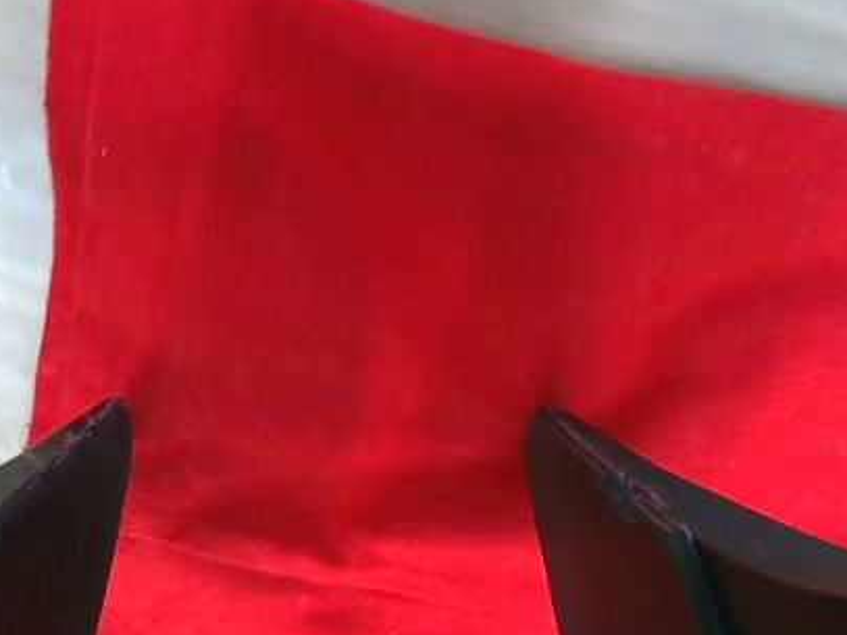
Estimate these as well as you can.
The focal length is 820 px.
Input: hand lined up w/ the red cloth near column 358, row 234 to within 1.5 cm? Yes or no?
Output: No.
Input: Give the along-axis distance from the fingertip plane to the red cloth. Reply in plain English.
Output: 2.1 cm forward.
